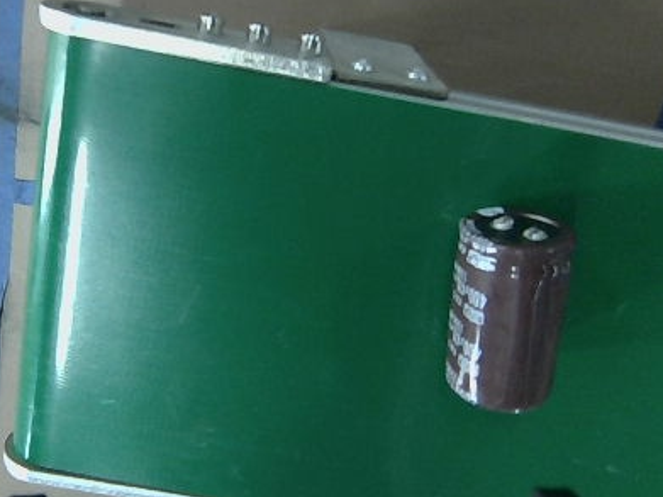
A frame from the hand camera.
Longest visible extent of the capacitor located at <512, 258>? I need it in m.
It's about 0.058 metres long.
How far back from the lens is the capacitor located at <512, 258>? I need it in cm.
I'd estimate 20.9 centimetres.
